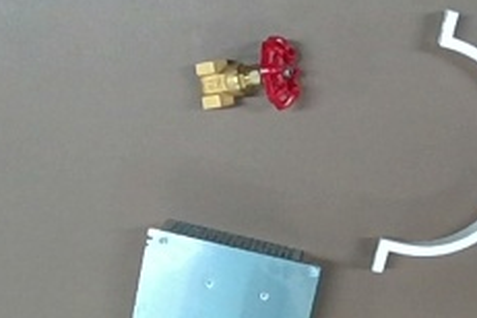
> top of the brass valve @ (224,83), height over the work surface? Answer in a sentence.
Its top is 2.4 cm up.
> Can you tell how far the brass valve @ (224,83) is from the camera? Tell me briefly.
Approximately 57.8 cm.
